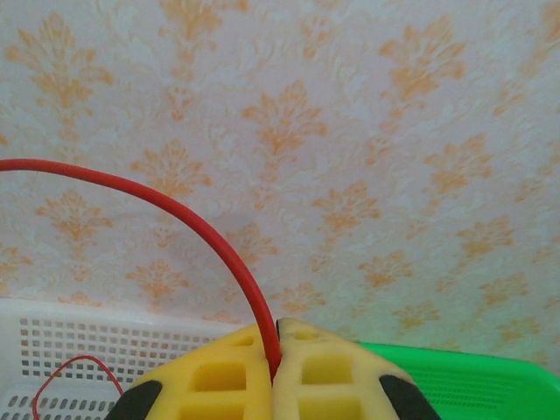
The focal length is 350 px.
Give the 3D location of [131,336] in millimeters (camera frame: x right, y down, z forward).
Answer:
(-151, 131, 357)

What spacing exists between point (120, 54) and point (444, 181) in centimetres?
25.0

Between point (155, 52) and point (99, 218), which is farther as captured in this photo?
point (99, 218)

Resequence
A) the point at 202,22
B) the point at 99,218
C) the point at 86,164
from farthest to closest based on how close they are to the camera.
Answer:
the point at 99,218, the point at 86,164, the point at 202,22

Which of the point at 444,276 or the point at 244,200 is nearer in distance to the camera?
the point at 244,200

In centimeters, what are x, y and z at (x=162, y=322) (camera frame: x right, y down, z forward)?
(-11.8, 11.6, 35.7)

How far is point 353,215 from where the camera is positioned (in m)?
0.293

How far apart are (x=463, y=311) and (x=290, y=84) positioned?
32.9 centimetres

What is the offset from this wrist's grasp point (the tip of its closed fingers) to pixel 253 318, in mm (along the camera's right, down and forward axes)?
(-26, 84, 283)

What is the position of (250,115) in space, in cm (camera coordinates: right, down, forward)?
(-1.7, -6.5, 23.3)

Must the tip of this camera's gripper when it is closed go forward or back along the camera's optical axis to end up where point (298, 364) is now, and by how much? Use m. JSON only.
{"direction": "back", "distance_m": 0.026}

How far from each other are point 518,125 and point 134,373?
17.00 inches

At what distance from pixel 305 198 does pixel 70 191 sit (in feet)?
0.602

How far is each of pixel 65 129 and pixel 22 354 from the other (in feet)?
0.856

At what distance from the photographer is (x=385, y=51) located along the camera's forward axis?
0.212 metres

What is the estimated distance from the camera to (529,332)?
42.6 cm

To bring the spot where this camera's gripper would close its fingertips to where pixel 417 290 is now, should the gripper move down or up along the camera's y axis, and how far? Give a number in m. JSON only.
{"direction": "down", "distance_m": 0.049}

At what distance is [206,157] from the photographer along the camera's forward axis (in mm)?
252

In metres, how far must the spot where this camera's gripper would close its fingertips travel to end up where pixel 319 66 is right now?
0.177

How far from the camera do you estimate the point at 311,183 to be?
0.271 metres

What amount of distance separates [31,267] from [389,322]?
14.66 inches

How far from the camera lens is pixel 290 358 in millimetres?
70

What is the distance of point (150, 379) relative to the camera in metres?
0.064

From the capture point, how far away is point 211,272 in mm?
328

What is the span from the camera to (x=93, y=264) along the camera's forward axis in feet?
1.028

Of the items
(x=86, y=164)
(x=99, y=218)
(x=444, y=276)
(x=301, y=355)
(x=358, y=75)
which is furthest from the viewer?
(x=444, y=276)

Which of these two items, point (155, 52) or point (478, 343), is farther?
point (478, 343)
